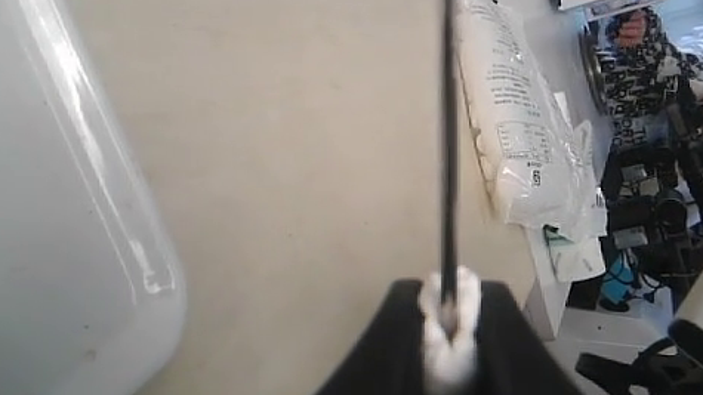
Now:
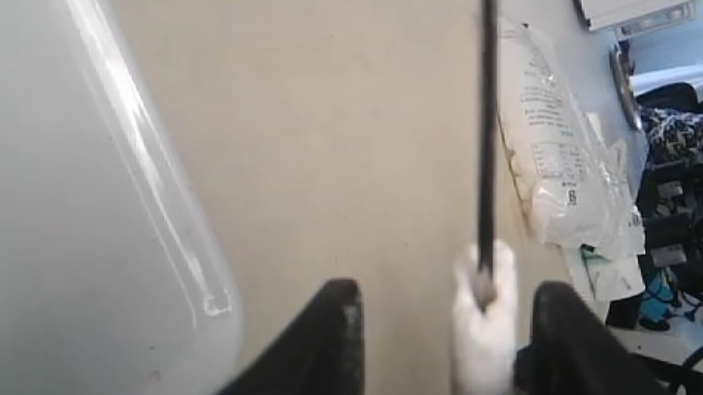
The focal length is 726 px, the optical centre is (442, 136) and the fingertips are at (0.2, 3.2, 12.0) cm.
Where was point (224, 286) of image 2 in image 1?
[166, 261]
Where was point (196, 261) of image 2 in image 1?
[136, 235]
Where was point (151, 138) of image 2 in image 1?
[91, 105]
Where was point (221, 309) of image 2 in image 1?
[162, 286]
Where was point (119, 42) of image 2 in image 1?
[57, 0]
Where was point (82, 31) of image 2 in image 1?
out of view
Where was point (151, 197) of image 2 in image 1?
[89, 167]
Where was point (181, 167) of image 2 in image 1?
[123, 137]
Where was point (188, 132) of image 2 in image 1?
[133, 100]
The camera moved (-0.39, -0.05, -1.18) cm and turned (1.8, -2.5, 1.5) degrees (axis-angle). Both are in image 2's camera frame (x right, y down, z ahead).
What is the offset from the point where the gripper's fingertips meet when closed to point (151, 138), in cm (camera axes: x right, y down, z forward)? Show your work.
Match in image 1: (91, 105)
Lens distortion: small
With the camera's turn undone = (91, 105) rotated by (-1.8, 2.5, -1.5) degrees = (129, 137)
Shift in x = 129 − 151 = -22 px
Pixels from centre = 129 − 442 = -313 px
Depth = (focal length × move right − pixels from centre × move ahead) / shift = (726 × (-0.39) − (-313) × (-1.18)) / (-22) = (-283.14 − 369.34) / (-22) = -652.48 / (-22) = 29.7 cm
Right of the camera = (x − centre x) × depth / focal length = (151 − 442) × 29.7 / 726 = -11.9 cm
Down from the camera = (y − centre y) × depth / focal length = (138 − 136) × 29.7 / 726 = 0.1 cm
From the fingertips = (right, down, depth) − fingertips = (-11.9, 0.1, 29.7) − (0.2, 3.2, 12.0) = (-12.1, -3.1, 17.7) cm
Between the fingers? no
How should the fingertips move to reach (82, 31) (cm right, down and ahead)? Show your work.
Match in image 1: out of view, so can't triangulate
Estimated depth ≈ 28.1 cm
Right of the camera = (x − centre x) × depth / focal length = (82 − 442) × 28.1 / 726 = -13.9 cm
Down from the camera = (y − centre y) × depth / focal length = (31 − 136) × 28.1 / 726 = -4.1 cm
From the fingertips = (right, down, depth) − fingertips = (-13.9, -4.1, 28.1) − (0.2, 3.2, 12.0) = (-14.1, -7.3, 16.1) cm
Between the fingers? no
